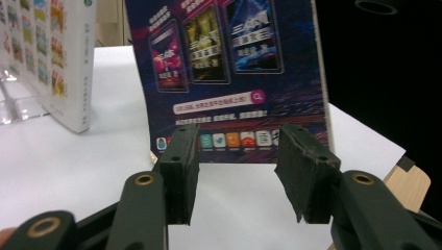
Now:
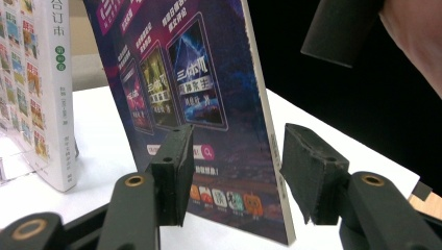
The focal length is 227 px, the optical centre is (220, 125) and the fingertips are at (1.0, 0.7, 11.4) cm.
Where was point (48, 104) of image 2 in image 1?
[71, 41]
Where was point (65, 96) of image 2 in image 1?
[88, 33]
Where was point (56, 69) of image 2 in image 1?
[83, 3]
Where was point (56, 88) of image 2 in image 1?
[81, 24]
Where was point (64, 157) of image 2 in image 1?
[81, 98]
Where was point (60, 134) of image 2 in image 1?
[80, 74]
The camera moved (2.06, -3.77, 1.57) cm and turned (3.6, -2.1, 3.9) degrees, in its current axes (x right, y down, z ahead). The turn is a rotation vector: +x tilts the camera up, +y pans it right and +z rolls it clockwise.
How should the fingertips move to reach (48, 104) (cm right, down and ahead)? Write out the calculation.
Same point in image 1: (71, 41)
Lens distortion: small
With the camera's turn undone = (71, 41) rotated by (-3.6, 2.1, -3.9) degrees = (81, 68)
Shift in y = 68 - 104 = -36 px
Pixels from centre = 68 - 125 = -57 px
Depth = (focal length * move down - pixels from centre * move ahead) / shift = (227 * (-3.77) - (-57) * 1.57) / (-36) = (-855.79 - (-89.49)) / (-36) = -766.3 / (-36) = 21.3 cm
Right of the camera ≈ -16.3 cm
Down from the camera ≈ -2.0 cm
From the fingertips = (right, down, depth) - fingertips = (-16.3, -2.0, 21.3) - (1.0, 0.7, 11.4) = (-17.3, -2.7, 9.9) cm
Would the fingertips close on that exact spot? no
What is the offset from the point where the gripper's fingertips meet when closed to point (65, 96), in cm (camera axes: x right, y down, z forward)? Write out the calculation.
Same point in image 1: (88, 33)
Lens distortion: small
With the camera's turn undone = (88, 33) rotated by (-3.6, 2.1, -3.9) degrees = (96, 59)
Shift in y = 59 - 96 = -37 px
Pixels from centre = 59 - 125 = -66 px
Depth = (focal length * move down - pixels from centre * move ahead) / shift = (227 * (-3.77) - (-66) * 1.57) / (-37) = (-855.79 - (-103.62)) / (-37) = -752.17 / (-37) = 20.3 cm
Right of the camera = (x - centre x) * depth / focal length = (65 - 220) * 20.3 / 227 = -13.9 cm
Down from the camera = (y - centre y) * depth / focal length = (96 - 125) * 20.3 / 227 = -2.6 cm
From the fingertips = (right, down, depth) - fingertips = (-13.9, -2.6, 20.3) - (1.0, 0.7, 11.4) = (-14.9, -3.3, 8.9) cm
Would the fingertips close on that exact spot? no
